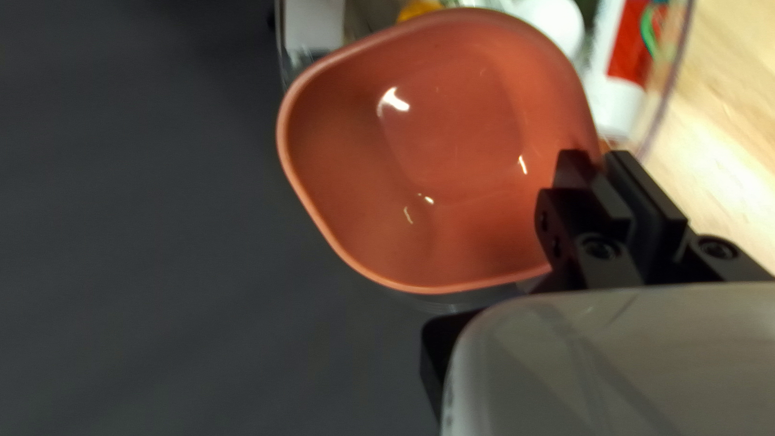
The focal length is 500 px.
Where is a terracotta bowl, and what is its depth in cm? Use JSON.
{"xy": [433, 116], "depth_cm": 18.6}
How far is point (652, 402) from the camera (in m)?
0.06
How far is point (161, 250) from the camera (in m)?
0.45
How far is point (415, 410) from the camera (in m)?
0.50
